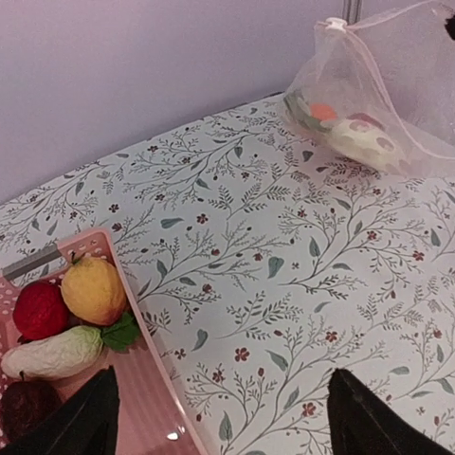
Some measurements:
> Would the pink basket at (155,426) mostly fit inside a crop of the image's right half?
No
> Would a rightward sideways sweep of the gripper, in the camera's view, be the direction that could clip the white wrinkled vegetable at (59,355)?
No
